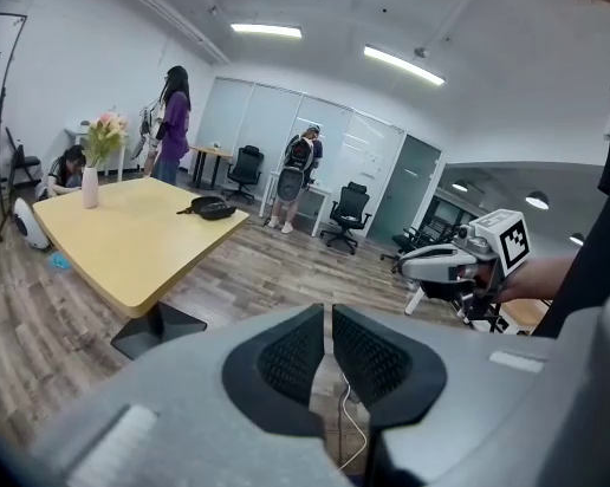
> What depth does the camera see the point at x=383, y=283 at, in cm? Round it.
215 cm
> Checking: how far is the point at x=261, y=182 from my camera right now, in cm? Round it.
362 cm
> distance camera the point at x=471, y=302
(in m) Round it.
0.20 m
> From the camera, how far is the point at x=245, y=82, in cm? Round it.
291 cm
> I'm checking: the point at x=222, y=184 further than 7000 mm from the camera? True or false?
false
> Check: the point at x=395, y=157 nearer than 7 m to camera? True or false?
true
